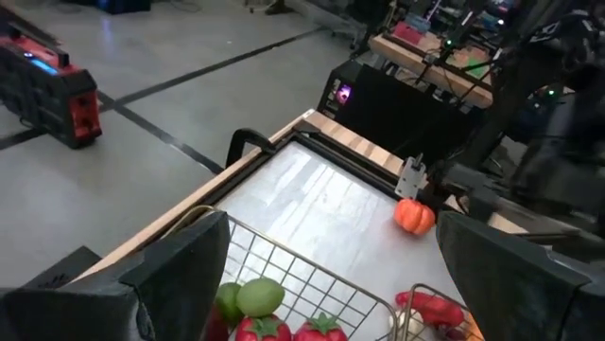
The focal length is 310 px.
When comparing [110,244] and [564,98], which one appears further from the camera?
[110,244]

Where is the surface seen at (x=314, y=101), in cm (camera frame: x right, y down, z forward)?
(8.2, -67.1, 287.0)

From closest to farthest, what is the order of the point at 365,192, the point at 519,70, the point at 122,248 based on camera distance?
the point at 122,248 → the point at 519,70 → the point at 365,192

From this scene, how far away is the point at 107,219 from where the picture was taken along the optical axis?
1.364 meters

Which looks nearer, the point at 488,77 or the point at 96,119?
the point at 96,119

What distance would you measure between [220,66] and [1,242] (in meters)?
2.065

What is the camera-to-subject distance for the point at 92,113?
1.528 meters

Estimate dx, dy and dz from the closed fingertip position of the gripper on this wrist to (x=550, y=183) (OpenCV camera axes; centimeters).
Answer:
(23.3, -1.0, 19.1)

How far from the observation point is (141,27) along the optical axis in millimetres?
2816

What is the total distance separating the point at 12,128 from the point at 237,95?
1408mm

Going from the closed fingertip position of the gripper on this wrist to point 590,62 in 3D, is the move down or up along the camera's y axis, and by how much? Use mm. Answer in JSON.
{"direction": "up", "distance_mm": 138}

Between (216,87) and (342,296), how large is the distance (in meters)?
2.323

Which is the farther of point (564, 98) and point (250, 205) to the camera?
point (250, 205)

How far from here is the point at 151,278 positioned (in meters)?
0.063

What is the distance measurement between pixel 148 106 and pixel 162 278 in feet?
7.429

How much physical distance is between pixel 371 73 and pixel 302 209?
59.99 inches

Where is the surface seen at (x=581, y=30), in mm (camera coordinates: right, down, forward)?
(385, -199, 423)

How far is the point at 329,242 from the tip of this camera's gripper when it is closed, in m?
0.478

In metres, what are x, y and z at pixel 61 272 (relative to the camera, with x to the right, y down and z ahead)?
(-0.495, 0.200, 0.615)

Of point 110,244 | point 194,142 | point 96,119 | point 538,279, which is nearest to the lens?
point 538,279

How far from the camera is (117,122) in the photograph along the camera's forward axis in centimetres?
182.3

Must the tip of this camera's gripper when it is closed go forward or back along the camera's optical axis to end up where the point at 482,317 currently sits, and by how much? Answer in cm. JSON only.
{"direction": "back", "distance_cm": 2.6}

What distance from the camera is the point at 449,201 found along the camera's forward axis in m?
0.769

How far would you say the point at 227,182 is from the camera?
0.587 metres

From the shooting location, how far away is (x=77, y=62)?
211.9 centimetres

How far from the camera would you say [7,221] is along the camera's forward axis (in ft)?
3.997

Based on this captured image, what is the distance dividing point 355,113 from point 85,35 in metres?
2.225
